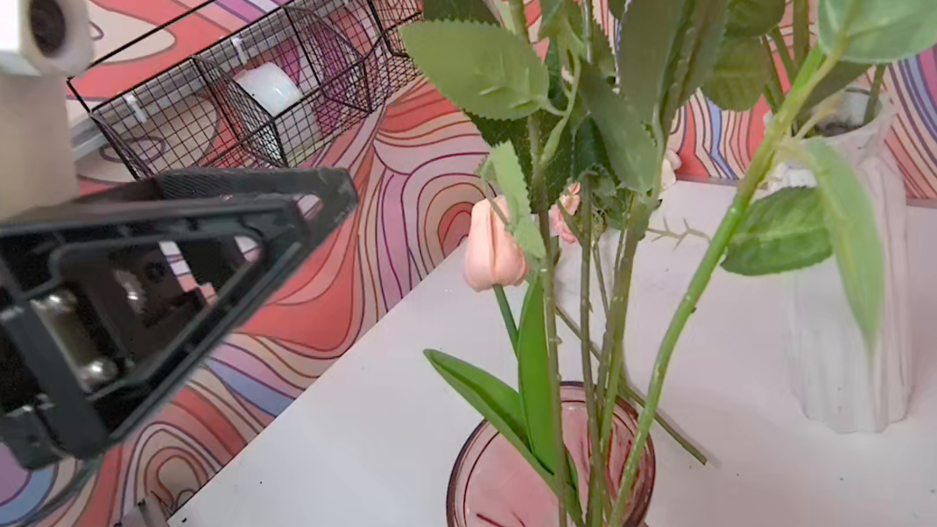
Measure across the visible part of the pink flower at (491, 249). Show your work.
Real size ≈ 4.0 cm
Edge pixels: (481, 201), (499, 285)
Size in the image = √((499 - 481)² + (285 - 201)²) = 86 px
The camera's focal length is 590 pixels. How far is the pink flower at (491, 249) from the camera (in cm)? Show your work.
Distance = focal length × real size / size in the image = 590 × 4.0 / 86 = 27.4 cm
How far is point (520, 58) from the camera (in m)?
0.18
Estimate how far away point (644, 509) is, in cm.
23.3
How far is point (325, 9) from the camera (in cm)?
74.5
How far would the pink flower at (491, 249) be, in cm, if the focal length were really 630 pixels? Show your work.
Distance = focal length × real size / size in the image = 630 × 4.0 / 86 = 29.3 cm
